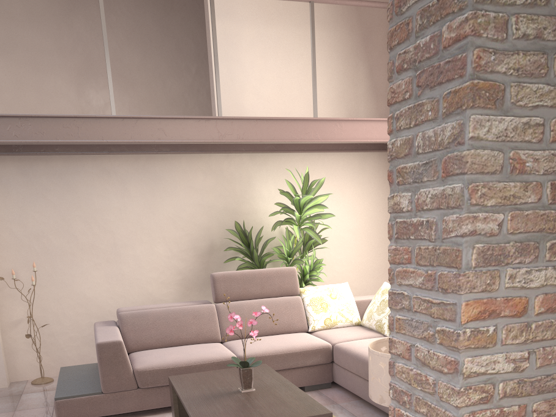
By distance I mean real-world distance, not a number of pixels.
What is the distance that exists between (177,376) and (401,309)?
231cm

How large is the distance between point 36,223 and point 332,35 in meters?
3.49

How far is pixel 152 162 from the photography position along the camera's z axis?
5.58 metres

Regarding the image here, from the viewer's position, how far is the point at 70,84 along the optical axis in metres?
7.13

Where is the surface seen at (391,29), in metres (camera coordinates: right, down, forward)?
(0.34, -0.51, 1.83)

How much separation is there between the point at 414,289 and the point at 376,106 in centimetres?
498

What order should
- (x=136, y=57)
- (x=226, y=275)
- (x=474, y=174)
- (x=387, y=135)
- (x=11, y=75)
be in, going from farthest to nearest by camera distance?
(x=136, y=57) → (x=11, y=75) → (x=387, y=135) → (x=226, y=275) → (x=474, y=174)

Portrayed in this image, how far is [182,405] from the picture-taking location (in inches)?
143

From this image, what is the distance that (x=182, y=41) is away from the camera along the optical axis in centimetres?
757

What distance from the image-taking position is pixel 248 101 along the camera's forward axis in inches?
236

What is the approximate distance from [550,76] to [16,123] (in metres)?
4.05

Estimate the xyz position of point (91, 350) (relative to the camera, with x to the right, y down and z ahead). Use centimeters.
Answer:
(-183, 135, 529)

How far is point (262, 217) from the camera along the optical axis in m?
5.90

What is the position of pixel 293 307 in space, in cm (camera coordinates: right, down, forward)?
(14, 85, 487)

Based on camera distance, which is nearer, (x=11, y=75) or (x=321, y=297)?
(x=321, y=297)

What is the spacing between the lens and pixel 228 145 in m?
5.80

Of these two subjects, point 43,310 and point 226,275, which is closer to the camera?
point 226,275

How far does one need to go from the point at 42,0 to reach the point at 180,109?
5.97ft

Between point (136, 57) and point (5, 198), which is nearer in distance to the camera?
point (5, 198)

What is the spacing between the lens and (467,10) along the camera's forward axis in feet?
4.90

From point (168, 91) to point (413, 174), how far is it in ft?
20.3

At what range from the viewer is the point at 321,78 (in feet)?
20.6

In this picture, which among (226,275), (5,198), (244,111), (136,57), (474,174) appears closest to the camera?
(474,174)
